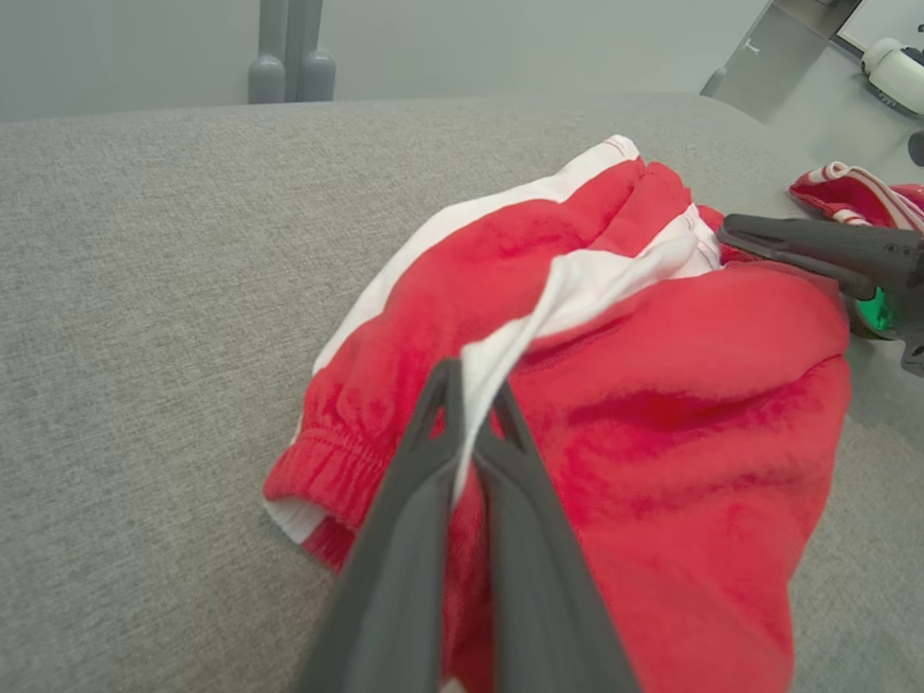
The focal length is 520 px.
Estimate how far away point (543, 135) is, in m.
0.340
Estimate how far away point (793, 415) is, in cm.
18.2
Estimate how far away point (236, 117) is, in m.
0.258
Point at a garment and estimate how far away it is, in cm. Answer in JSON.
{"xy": [668, 353], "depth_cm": 17.0}
